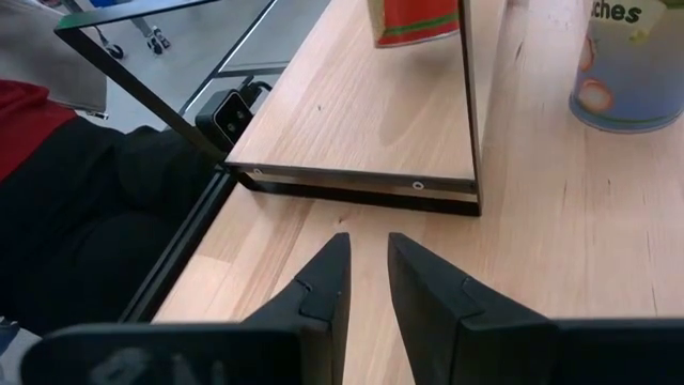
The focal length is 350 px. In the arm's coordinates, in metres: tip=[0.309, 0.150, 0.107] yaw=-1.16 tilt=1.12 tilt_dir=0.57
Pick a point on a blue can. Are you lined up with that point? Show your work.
Blue can: at (627, 92)
Going straight down, the gripper lands at: (426, 360)
Error right in the image ≈ 0.155 m
Error up in the image ≈ 0.135 m
Image right, in the arm's axes = (cos(yaw), sin(yaw)) = (cos(-1.16), sin(-1.16)) = (0.399, -0.917)
Image up, in the arm's axes = (-sin(yaw), cos(yaw)) = (0.917, 0.399)
Move = error right × image right + error up × image up = 0.155 × (0.399, -0.917) + 0.135 × (0.917, 0.399) = (0.186, -0.088) m
Goal = tip + move = (0.309, 0.150) + (0.186, -0.088) = (0.495, 0.062) m
Distance to move = √(0.186² + (-0.088)²) = 0.206 m
Lined up (within 0.02 m)? 0.206 ≥ 0.02, so no
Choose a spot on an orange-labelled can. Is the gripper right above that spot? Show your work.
Orange-labelled can: at (409, 21)
Going straight down, the gripper lands at: (426, 360)
Error right in the image ≈ 0.034 m (as if seen from straight overhead; perspective puts the point's pixel left of the landing spot)
Error up in the image ≈ 0.211 m
Image right, in the arm's axes = (cos(yaw), sin(yaw)) = (cos(-1.16), sin(-1.16)) = (0.399, -0.917)
Image up, in the arm's axes = (-sin(yaw), cos(yaw)) = (0.917, 0.399)
Move = error right × image right + error up × image up = 0.034 × (0.399, -0.917) + 0.211 × (0.917, 0.399) = (0.207, 0.053) m
Goal = tip + move = (0.309, 0.150) + (0.207, 0.053) = (0.516, 0.203) m
Distance to move = √(0.207² + 0.053²) = 0.214 m
Lined up (within 0.02 m)? 0.214 ≥ 0.02, so no
